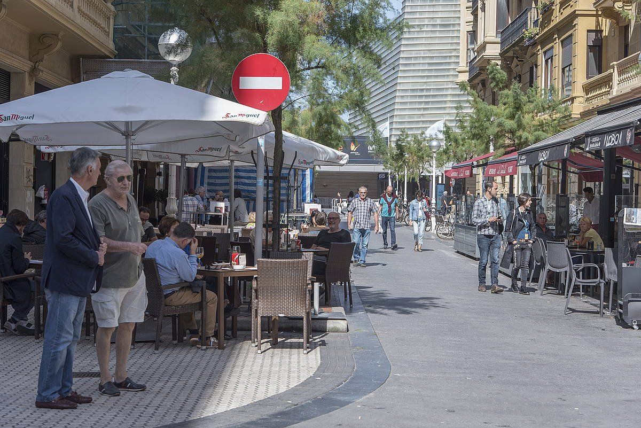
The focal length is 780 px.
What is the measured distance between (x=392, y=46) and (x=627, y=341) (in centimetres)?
518

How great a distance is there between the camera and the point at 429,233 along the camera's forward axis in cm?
3562

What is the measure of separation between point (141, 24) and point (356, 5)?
14.1 meters

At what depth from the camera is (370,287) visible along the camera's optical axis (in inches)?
550

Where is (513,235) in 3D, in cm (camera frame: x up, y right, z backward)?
(-38, 346, -1398)

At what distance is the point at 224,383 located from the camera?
6496 millimetres

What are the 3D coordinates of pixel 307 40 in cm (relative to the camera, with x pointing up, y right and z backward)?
(227, -17, -1021)

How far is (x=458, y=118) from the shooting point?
1245 inches

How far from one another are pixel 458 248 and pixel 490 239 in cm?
992

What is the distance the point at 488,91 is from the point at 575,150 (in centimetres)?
1986

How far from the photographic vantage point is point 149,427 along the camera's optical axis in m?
5.18

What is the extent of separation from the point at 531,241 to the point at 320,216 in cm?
394

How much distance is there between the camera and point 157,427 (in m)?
5.18

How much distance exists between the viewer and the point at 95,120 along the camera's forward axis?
25.1 feet

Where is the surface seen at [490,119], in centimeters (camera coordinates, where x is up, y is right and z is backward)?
(332, 600, -2752)

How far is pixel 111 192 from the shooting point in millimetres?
5742

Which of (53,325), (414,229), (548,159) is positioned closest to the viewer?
(53,325)

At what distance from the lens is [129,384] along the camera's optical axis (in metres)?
6.12

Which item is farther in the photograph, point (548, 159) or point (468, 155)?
point (468, 155)

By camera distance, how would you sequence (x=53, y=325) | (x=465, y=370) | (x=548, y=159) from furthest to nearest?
(x=548, y=159) > (x=465, y=370) > (x=53, y=325)

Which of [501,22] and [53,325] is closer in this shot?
[53,325]

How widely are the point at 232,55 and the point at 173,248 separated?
380 centimetres
